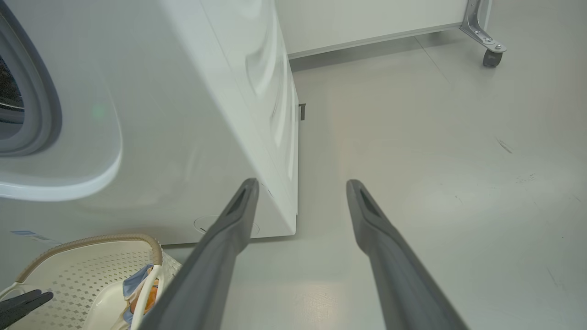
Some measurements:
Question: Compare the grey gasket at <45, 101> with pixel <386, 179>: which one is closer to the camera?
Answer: the grey gasket at <45, 101>

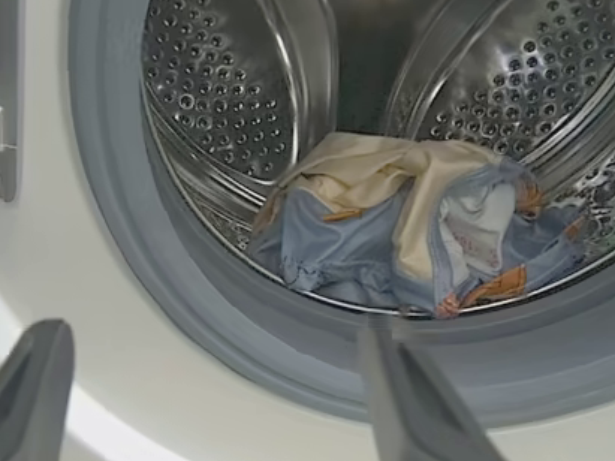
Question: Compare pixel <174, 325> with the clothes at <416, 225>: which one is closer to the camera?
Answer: pixel <174, 325>

